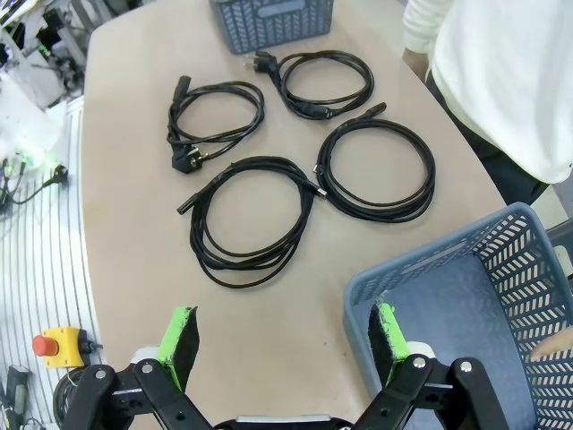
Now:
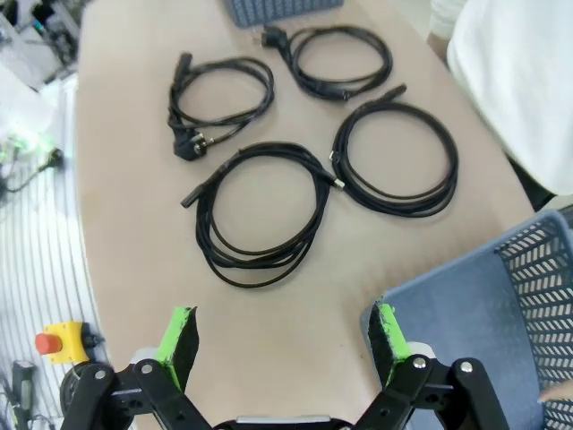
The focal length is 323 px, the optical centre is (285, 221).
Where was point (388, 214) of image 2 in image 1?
[368, 220]
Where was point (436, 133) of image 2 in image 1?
[414, 146]
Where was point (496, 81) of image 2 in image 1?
[470, 94]
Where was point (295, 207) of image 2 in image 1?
[282, 214]
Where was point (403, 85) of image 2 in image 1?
[383, 104]
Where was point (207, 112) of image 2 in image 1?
[203, 130]
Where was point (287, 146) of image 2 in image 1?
[275, 160]
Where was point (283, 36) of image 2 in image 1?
[273, 61]
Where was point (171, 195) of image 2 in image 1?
[168, 205]
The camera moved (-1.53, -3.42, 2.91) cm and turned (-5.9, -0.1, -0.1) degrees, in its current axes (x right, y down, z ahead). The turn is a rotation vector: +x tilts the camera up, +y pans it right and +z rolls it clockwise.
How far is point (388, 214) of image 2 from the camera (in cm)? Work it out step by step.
Same point in image 1: (368, 220)
Lens distortion: small
With the camera's turn undone = (368, 220) rotated by (5.9, 0.1, 0.1) degrees = (369, 187)
Disparity in y = 187 - 214 = -27 px
Pixels from centre = 187 - 221 = -34 px
Depth = (focal length * move down - pixels from centre * move ahead) / disparity = (323 * (-3.42) - (-34) * 2.91) / (-27) = (-1104.66 - (-98.94)) / (-27) = -1005.72 / (-27) = 37.2 cm
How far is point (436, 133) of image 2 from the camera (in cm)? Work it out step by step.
Same point in image 1: (414, 146)
Lens distortion: too large to triangulate
Depth ~ 40.2 cm
